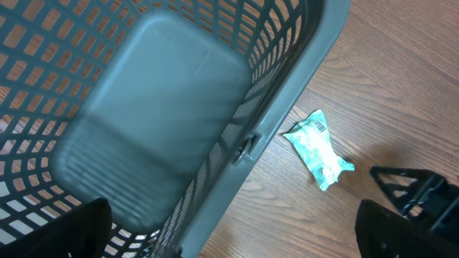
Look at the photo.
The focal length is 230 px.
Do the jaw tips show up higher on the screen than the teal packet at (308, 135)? No
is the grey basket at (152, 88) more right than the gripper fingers No
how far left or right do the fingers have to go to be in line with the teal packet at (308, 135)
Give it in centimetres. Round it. Right 15 centimetres
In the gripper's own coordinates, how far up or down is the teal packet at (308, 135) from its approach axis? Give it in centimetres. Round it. Down 13 centimetres
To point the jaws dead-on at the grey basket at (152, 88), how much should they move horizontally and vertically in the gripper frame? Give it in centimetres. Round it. Left 14 centimetres; down 4 centimetres
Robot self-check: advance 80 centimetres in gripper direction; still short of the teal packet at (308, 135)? No
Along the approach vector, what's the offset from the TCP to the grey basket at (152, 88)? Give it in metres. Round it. 0.34 metres
